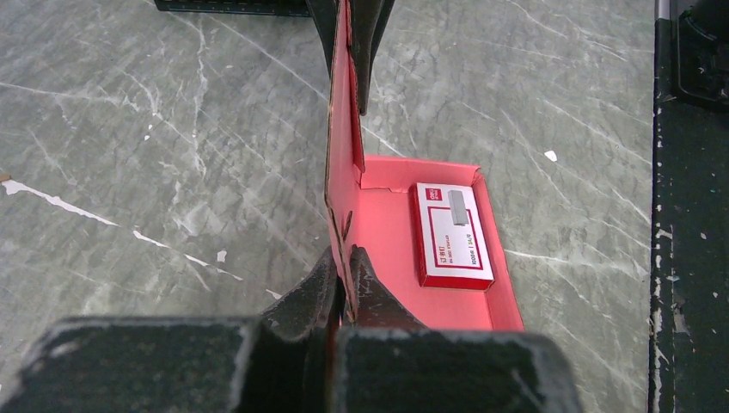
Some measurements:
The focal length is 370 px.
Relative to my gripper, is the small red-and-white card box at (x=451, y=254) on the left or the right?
right
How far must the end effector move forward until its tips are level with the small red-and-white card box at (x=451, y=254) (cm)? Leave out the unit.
3.1
